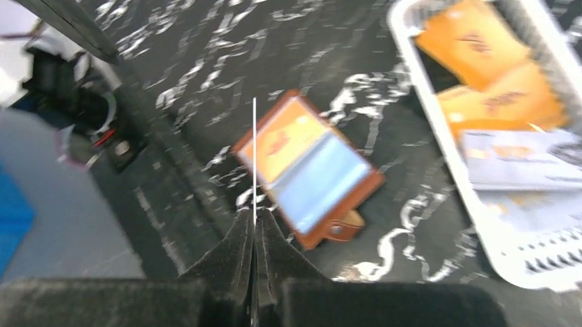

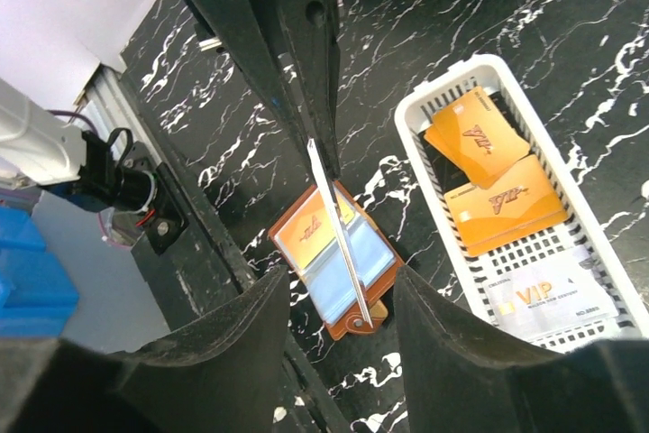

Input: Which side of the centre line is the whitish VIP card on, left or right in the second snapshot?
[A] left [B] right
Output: B
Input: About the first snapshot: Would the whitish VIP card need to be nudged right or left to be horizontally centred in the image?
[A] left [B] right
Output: A
